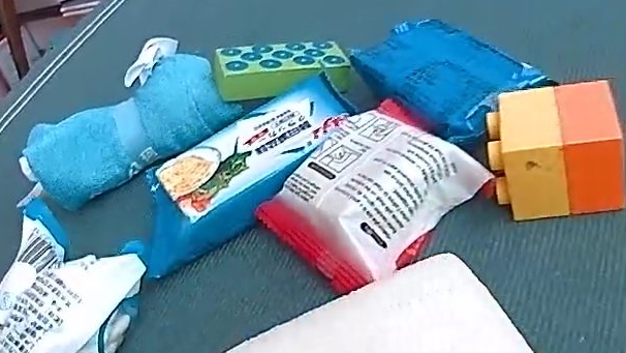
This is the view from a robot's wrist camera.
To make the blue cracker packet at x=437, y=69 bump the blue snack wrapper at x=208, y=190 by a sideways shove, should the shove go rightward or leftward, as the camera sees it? leftward
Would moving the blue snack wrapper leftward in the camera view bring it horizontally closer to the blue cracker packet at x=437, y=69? no
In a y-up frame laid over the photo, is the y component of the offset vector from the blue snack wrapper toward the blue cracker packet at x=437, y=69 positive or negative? positive
